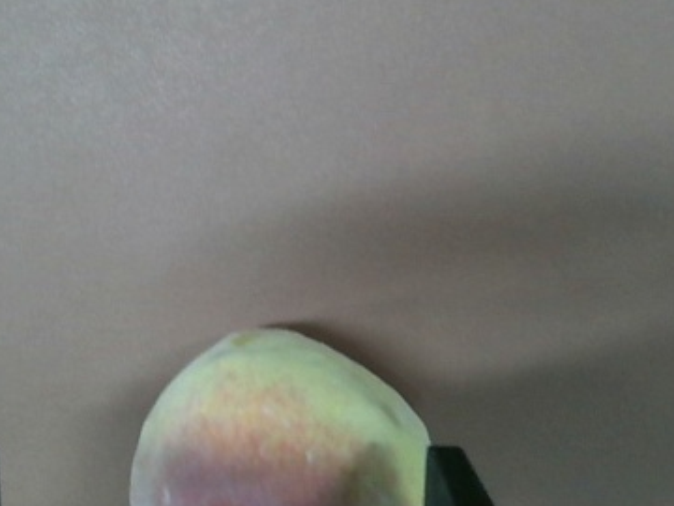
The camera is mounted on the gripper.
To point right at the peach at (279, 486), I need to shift 1.4 centimetres to the right and 0.3 centimetres down.
